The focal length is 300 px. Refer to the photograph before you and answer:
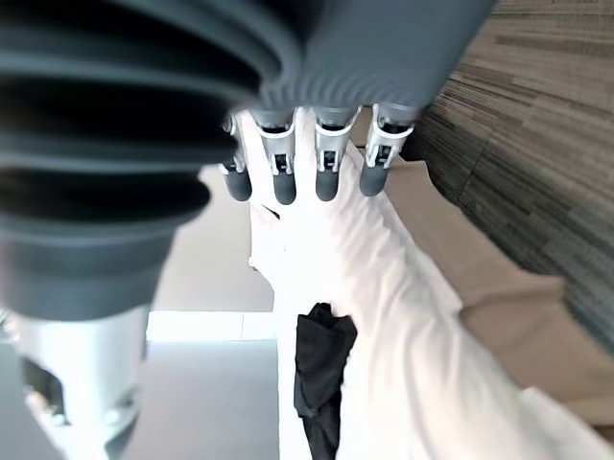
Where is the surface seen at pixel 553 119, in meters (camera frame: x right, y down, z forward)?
(0.586, -0.283, 0.677)

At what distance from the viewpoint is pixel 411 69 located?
75 mm

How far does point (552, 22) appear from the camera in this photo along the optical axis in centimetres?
67.0

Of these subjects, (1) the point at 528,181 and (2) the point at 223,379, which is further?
(2) the point at 223,379

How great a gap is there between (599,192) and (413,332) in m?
0.508

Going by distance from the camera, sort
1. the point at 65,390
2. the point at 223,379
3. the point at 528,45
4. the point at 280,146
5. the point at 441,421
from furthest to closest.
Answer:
1. the point at 223,379
2. the point at 528,45
3. the point at 441,421
4. the point at 280,146
5. the point at 65,390

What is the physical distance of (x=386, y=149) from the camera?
0.445 feet

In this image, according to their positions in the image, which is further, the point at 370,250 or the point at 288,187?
the point at 370,250

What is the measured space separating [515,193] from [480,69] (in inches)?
16.55

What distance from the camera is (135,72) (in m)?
0.048

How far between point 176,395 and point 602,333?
1405 mm

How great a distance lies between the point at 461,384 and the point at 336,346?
7.80 inches

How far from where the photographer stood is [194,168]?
2.40 inches

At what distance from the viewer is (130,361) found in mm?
64

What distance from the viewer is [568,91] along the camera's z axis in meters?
0.638

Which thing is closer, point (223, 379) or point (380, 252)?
point (380, 252)

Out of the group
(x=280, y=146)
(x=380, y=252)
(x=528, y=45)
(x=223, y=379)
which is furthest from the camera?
(x=223, y=379)

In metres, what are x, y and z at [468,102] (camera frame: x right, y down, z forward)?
(0.564, -0.458, 0.971)

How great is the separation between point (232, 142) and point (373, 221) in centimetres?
50.9

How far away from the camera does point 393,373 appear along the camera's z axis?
0.405m

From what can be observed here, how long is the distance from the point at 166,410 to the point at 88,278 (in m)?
1.487

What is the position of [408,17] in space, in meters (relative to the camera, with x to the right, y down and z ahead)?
(0.023, -0.046, 0.061)

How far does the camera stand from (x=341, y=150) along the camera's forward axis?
0.520 feet
